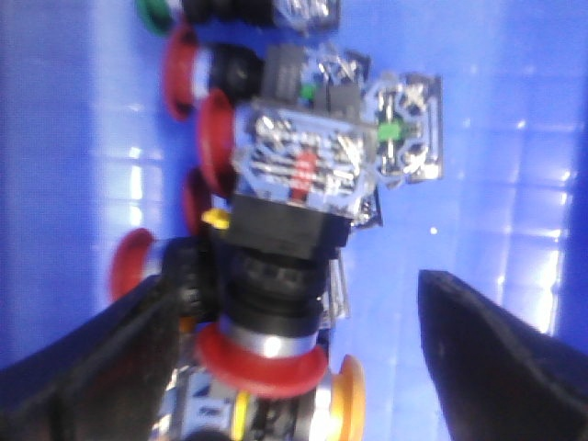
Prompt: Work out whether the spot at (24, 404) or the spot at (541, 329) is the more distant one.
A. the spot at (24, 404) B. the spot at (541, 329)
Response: B

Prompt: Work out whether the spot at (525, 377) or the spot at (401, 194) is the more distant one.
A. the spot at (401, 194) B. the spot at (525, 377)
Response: A

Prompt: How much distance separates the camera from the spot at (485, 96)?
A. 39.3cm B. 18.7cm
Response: B

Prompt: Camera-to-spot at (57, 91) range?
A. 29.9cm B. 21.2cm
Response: B

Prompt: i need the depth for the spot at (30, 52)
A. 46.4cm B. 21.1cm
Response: B

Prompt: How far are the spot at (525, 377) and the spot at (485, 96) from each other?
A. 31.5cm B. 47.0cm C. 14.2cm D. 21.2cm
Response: C

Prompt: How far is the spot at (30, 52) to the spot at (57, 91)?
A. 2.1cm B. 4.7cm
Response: A

